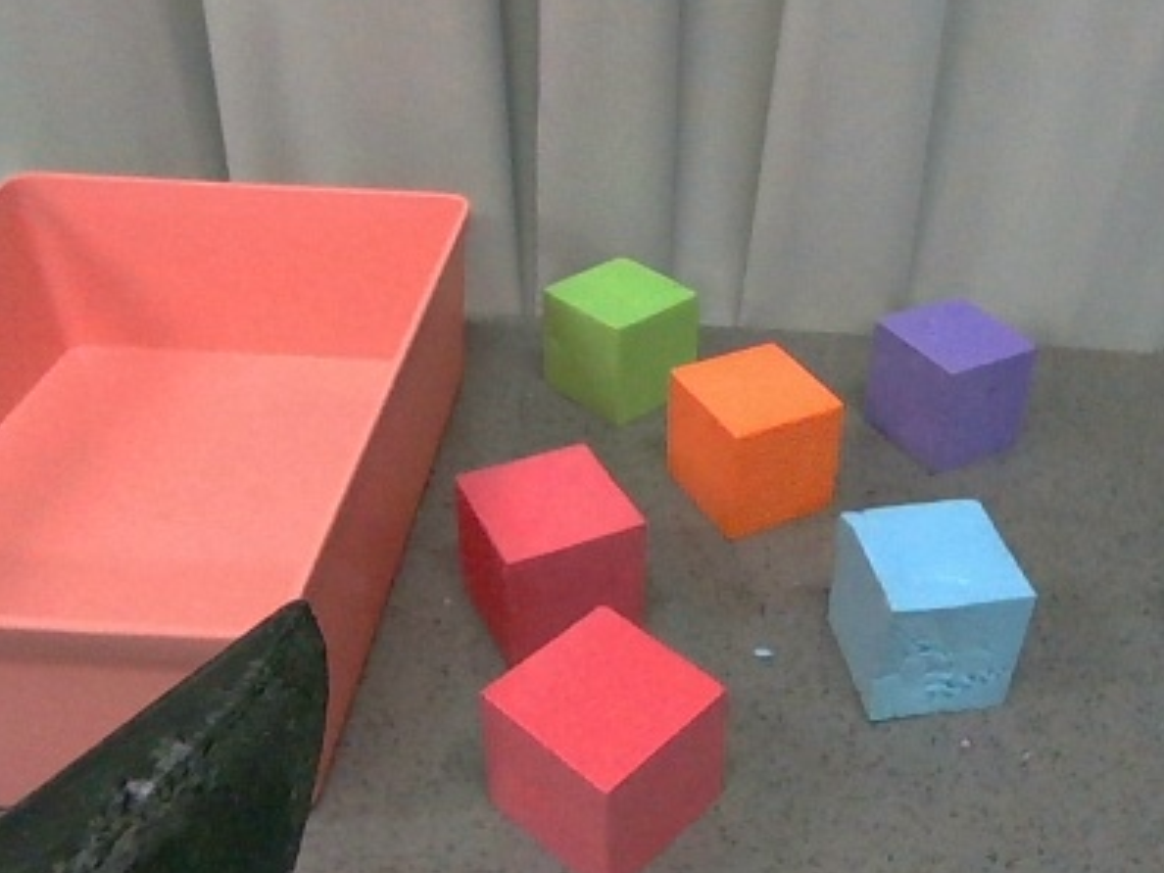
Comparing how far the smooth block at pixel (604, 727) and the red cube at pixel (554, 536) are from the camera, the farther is the red cube.
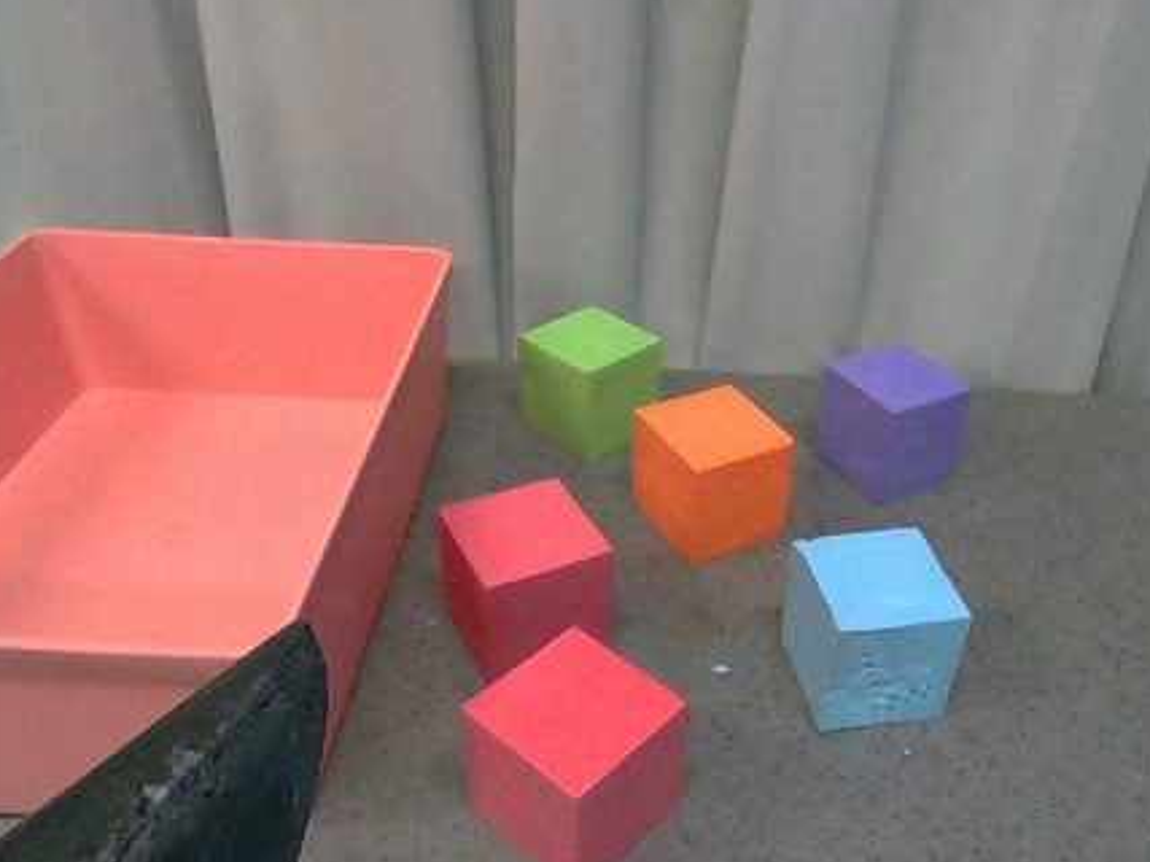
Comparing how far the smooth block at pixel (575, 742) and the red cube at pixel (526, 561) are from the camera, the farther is the red cube.
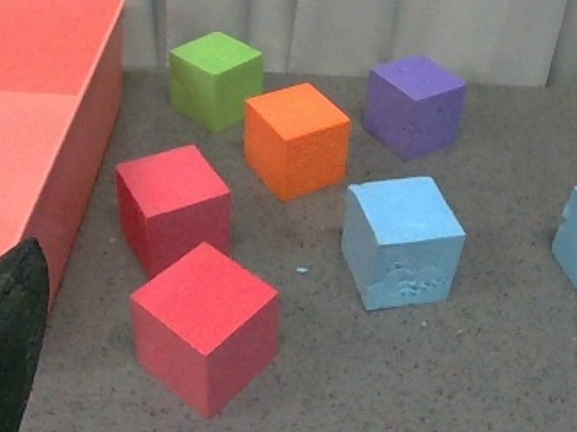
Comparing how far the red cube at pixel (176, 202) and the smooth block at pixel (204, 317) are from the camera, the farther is the red cube.
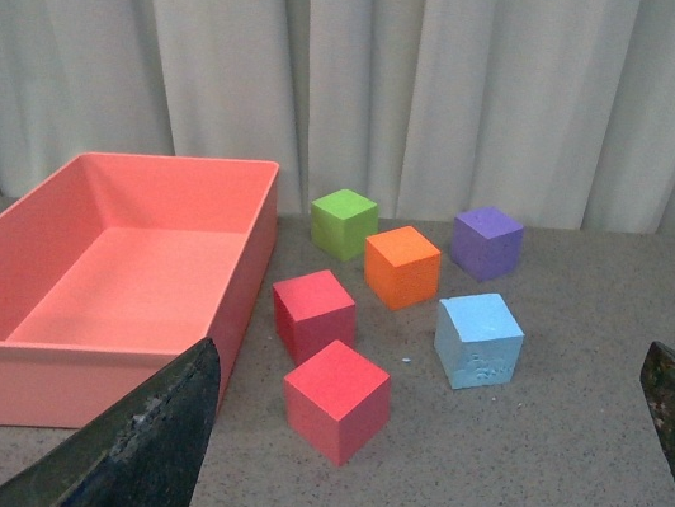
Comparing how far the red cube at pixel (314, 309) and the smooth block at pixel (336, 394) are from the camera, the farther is the red cube.
